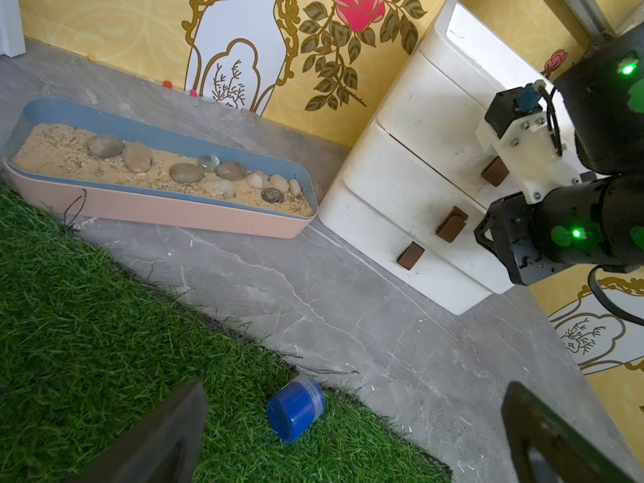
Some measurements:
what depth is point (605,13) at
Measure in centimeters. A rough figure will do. 52 centimeters
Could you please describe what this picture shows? The picture shows a tilted view of a grey marble-patterned floor with artificial grass, a small blue container, a long trough of sand and stones, a white drawer unit, and part of a black robotic arm against yellow patterned wallpaper.
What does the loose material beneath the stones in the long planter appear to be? It appears to be sand.
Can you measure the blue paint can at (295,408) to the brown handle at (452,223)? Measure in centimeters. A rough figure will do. 25 centimeters
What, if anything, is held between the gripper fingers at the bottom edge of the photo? The gripper fingers are not holding anything.
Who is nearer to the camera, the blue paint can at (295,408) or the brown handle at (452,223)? The blue paint can
